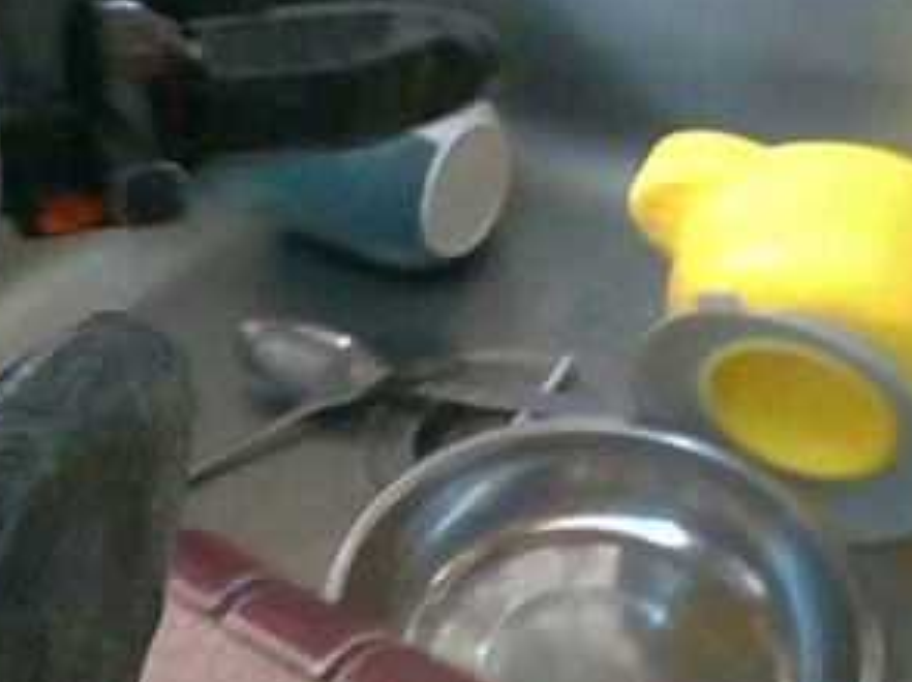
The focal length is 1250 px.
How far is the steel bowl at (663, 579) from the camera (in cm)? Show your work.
True span ~ 13.7 cm
Edges: (366, 509), (870, 629)
Apparent span = sqrt((870 - 366)**2 + (629 - 509)**2) = 518 px
Depth = focal length * true span / apparent span = 1250 * 13.7 / 518 = 33.1 cm
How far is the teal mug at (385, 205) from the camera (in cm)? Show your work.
True span ~ 9.3 cm
Edges: (285, 232), (509, 172)
Apparent span = sqrt((509 - 285)**2 + (232 - 172)**2) = 232 px
Depth = focal length * true span / apparent span = 1250 * 9.3 / 232 = 50.1 cm
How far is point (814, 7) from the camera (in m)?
0.42
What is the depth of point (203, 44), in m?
0.23
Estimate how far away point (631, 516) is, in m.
0.36
